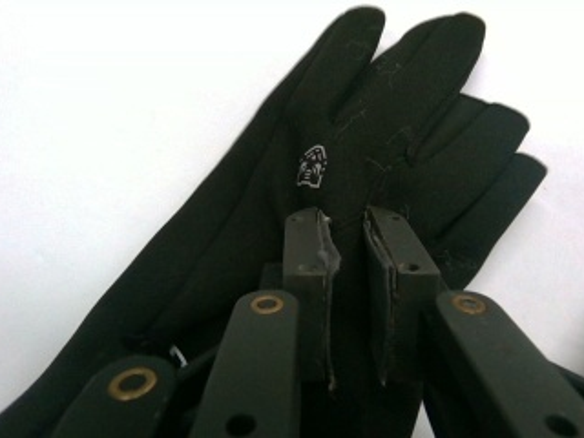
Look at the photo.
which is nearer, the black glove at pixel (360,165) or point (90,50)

Looks like the black glove at pixel (360,165).

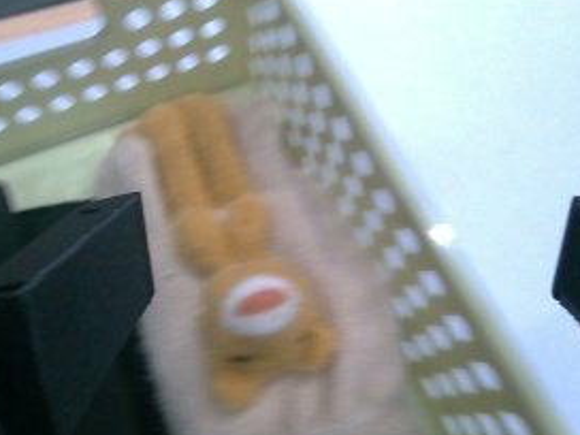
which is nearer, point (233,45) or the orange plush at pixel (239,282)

Looks like the orange plush at pixel (239,282).

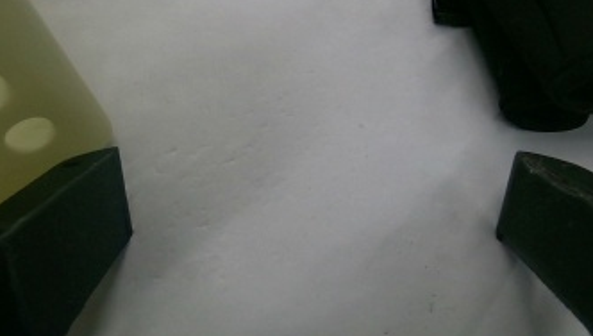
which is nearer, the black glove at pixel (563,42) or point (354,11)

Looks like the black glove at pixel (563,42).

